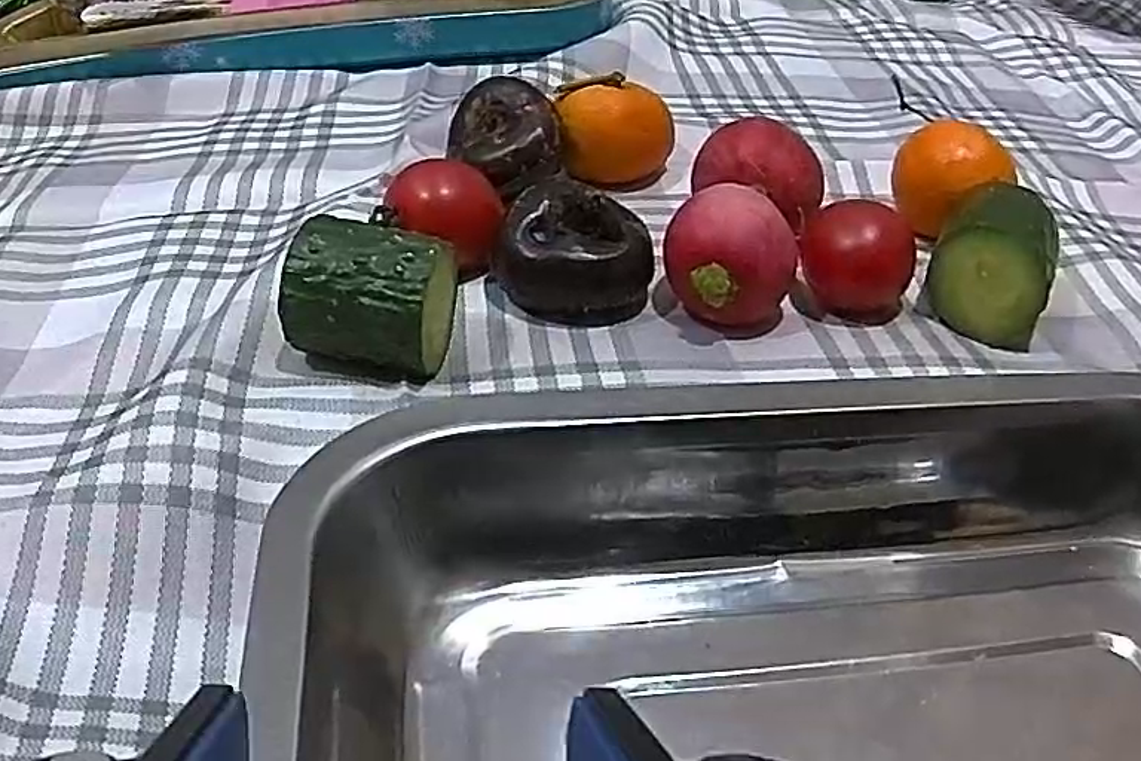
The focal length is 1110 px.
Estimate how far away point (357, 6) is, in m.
0.434
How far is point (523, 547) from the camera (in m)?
0.243
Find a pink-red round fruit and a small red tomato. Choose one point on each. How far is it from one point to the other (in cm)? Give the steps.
Pink-red round fruit: at (730, 251), depth ≈ 27.4 cm
Small red tomato: at (441, 198), depth ≈ 30.2 cm
Offset across the image ≈ 7.6 cm
Depth offset = 30.2 - 27.4 = 2.8 cm
Total distance = sqrt(offset across the image^2 + depth offset^2) = sqrt(7.6^2 + 2.8^2) = 8.1 cm
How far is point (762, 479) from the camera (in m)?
0.240
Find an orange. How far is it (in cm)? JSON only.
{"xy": [614, 125], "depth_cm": 34.2}
